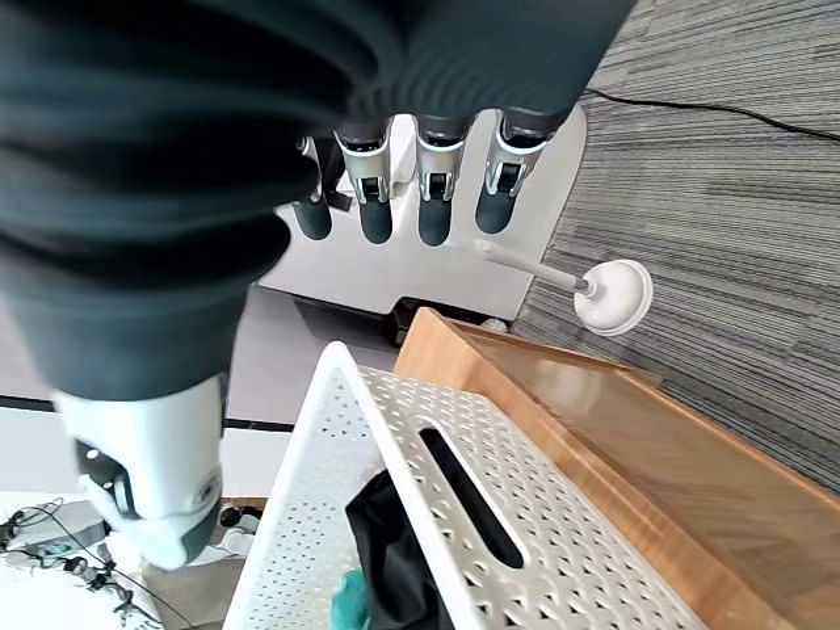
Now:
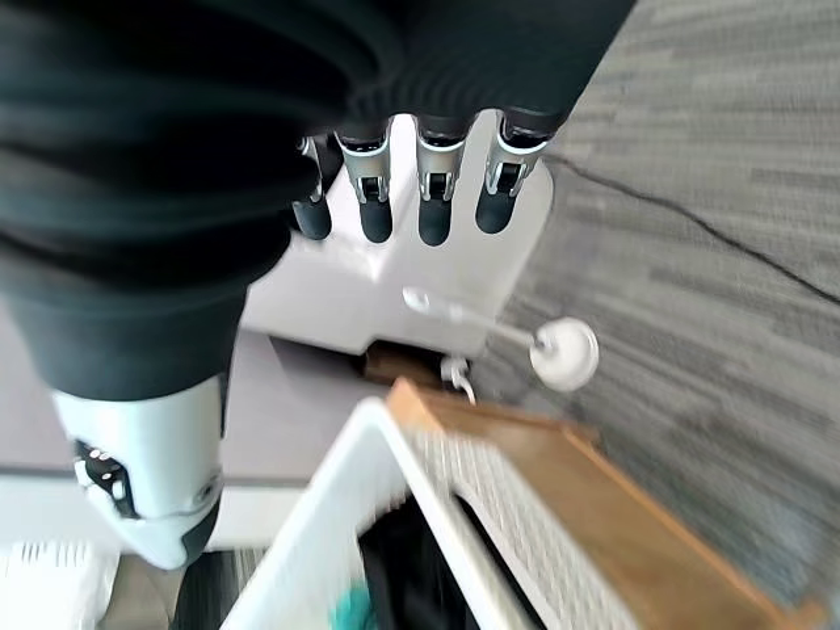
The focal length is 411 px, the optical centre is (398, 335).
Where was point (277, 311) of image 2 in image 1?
[300, 278]
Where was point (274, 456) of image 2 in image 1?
[294, 406]
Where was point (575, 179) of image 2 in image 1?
[611, 106]
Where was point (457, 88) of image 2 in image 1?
on the gripper
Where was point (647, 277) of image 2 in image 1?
[703, 193]
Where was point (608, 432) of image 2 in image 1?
[671, 375]
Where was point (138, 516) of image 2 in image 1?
on the gripper
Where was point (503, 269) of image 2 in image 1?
[537, 216]
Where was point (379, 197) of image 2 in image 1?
on the gripper
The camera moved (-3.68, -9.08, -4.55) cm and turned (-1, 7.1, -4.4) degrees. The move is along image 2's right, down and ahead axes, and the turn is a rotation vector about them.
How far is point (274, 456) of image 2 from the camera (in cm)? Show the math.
Same point in image 1: (294, 406)
Lens distortion: small
With the camera's turn undone = (294, 406) rotated by (1, -7.1, 4.4) degrees = (233, 391)
Disparity in y = 391 - 456 = -65 px
Pixels from centre = 391 - 335 = 56 px
Depth = (focal length * move down - pixels from centre * move ahead) / disparity = (411 * (-9.08) - 56 * (-4.55)) / (-65) = (-3731.88 - (-254.8)) / (-65) = -3477.08 / (-65) = 53.5 cm
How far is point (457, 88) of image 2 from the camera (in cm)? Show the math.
Same point in image 1: it moves with the camera, so can't triangulate
Depth: about 8.1 cm
